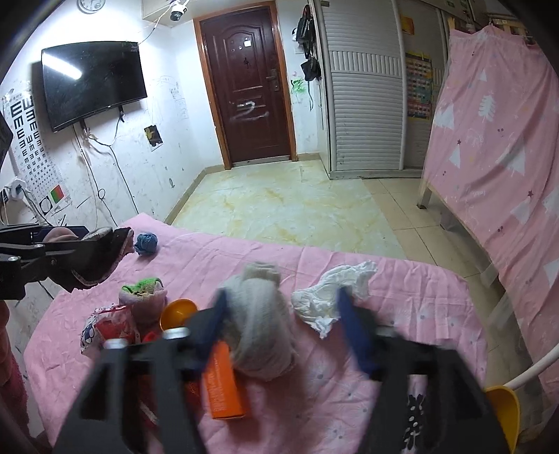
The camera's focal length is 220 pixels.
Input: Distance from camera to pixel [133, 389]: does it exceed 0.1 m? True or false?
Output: false
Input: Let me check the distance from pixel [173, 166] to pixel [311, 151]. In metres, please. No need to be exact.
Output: 1.6 m
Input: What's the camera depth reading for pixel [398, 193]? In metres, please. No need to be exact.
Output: 1.7 m
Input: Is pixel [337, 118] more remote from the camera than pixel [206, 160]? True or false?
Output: false
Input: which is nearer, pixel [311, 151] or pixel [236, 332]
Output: pixel [236, 332]
